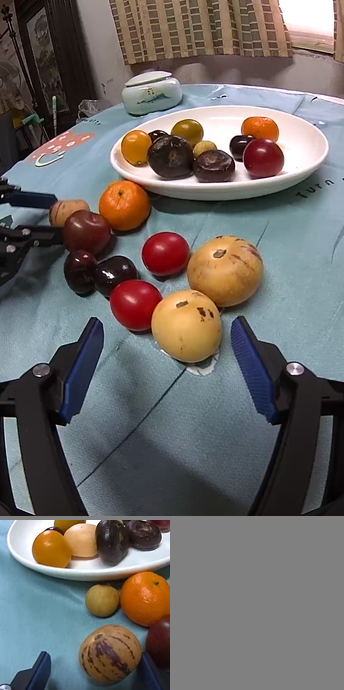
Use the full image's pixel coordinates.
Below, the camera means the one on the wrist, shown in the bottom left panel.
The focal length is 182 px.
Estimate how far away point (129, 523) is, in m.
0.189
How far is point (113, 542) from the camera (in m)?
0.161
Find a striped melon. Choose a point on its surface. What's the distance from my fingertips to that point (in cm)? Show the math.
Where the fingertips would meet: at (93, 654), depth ~ 13.1 cm
Striped melon: at (109, 654), depth ~ 9.9 cm
Forward = object depth - fingertip depth = 9.9 - 13.1 = -3.2 cm
Right of the fingertips ~ 0.9 cm
Down from the fingertips ~ -0.9 cm
Distance = sqrt(forward**2 + right**2 + down**2) = sqrt((-3.2)**2 + 0.9**2 + (-0.9)**2) = 3.4 cm
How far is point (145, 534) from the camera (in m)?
0.177
